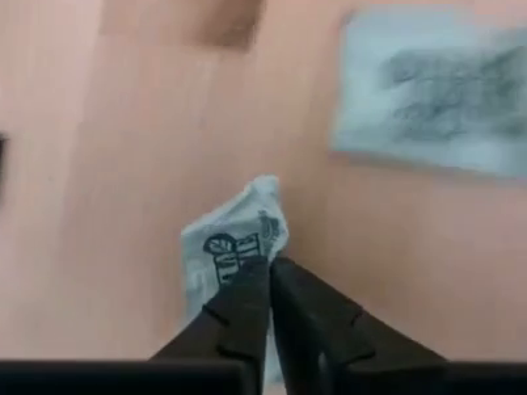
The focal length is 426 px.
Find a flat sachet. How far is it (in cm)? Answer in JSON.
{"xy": [454, 93], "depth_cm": 9.8}
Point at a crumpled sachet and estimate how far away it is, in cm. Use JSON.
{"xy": [229, 246], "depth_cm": 11.4}
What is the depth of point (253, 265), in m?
0.099
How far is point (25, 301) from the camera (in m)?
0.138
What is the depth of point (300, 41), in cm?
11.2
